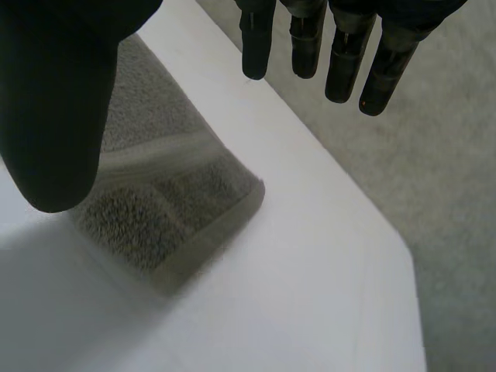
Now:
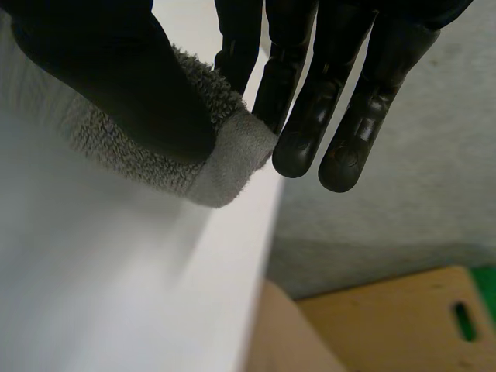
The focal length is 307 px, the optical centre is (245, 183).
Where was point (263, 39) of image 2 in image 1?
[369, 192]
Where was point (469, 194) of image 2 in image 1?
out of view
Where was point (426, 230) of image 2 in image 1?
out of view
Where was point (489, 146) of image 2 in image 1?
out of view
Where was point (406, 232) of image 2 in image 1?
out of view
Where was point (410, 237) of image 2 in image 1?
out of view
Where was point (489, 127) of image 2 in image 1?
out of view
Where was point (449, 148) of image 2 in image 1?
out of view
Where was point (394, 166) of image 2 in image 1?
out of view
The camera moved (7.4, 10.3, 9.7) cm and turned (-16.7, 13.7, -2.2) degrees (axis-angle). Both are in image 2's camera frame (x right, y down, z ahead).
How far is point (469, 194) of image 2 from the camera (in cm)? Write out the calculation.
Same point in image 1: out of view, so can't triangulate
Depth by eye ≈ 66.8 cm
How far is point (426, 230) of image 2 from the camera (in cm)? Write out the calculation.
Same point in image 1: out of view, so can't triangulate
Depth by eye ≈ 75.5 cm
